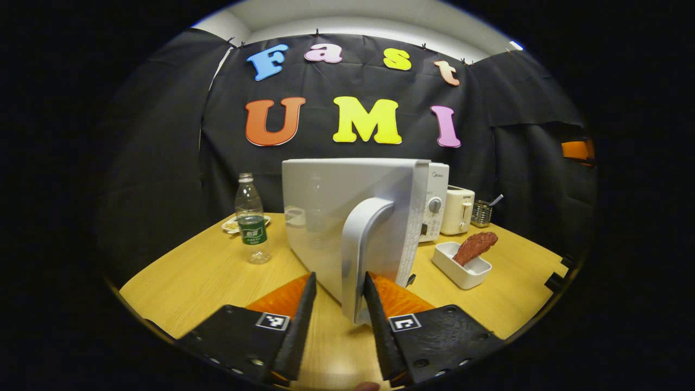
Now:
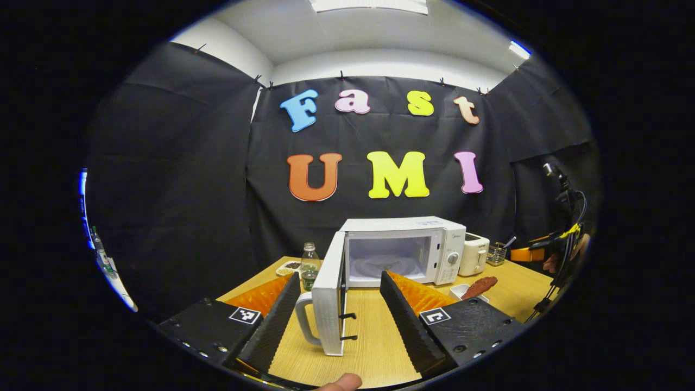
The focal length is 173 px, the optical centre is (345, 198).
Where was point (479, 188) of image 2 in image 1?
[456, 143]
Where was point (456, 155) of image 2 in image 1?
[433, 108]
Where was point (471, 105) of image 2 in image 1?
[453, 69]
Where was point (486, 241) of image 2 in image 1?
[471, 193]
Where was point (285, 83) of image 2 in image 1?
[257, 41]
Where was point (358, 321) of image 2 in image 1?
hidden
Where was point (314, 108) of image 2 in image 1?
[281, 59]
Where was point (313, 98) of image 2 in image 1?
[282, 50]
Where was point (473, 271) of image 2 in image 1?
[458, 229]
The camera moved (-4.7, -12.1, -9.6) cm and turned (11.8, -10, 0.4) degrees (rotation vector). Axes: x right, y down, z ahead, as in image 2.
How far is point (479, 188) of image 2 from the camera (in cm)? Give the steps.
In image 1: (456, 143)
Lens distortion: too large to triangulate
Depth by eye ≈ 83.0 cm
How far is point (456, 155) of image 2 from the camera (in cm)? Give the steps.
In image 1: (433, 108)
Lens distortion: too large to triangulate
Depth by eye ≈ 86.2 cm
